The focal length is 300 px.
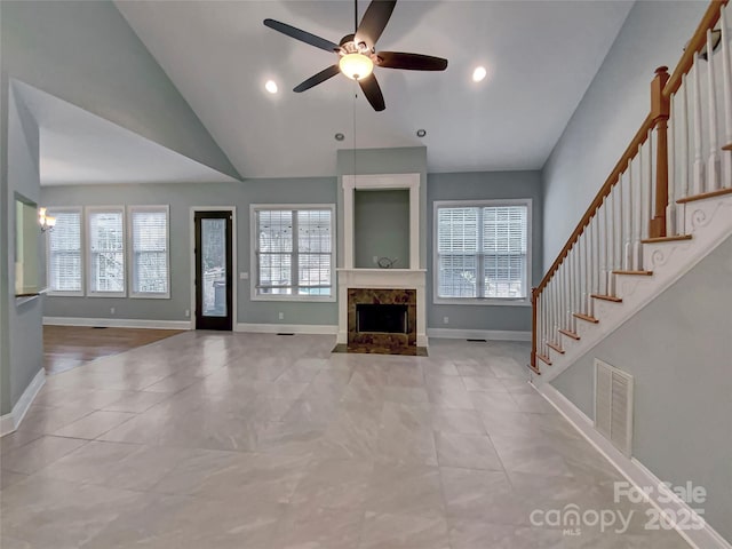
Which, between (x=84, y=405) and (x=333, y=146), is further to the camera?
(x=333, y=146)

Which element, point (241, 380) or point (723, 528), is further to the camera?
point (241, 380)

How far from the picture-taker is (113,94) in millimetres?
3541

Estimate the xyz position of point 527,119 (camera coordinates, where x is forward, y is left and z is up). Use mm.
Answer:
(4543, -2414, 2312)

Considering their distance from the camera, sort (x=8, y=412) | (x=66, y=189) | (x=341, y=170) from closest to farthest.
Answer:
(x=8, y=412) < (x=341, y=170) < (x=66, y=189)

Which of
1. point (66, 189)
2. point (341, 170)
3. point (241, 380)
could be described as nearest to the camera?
point (241, 380)

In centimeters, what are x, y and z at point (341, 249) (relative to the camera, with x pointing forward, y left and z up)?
(521, 42, 42)

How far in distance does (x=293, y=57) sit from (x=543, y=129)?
3.79 meters

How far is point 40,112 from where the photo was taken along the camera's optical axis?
3.15 meters

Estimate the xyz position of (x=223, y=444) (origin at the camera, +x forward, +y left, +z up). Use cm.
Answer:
(232, 109, -130)

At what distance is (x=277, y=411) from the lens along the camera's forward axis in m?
2.86

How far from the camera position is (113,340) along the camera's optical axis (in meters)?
5.34

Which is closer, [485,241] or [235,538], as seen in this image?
[235,538]

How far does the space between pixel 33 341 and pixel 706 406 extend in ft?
17.6

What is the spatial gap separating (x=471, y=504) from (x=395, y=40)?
14.8ft

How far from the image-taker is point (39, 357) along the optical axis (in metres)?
3.36

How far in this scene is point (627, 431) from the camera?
1978 millimetres

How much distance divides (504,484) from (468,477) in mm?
217

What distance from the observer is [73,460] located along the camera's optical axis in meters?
2.13

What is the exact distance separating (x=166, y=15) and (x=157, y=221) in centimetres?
391

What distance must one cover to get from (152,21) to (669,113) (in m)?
5.24

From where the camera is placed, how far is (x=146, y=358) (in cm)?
439

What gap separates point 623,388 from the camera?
6.68ft
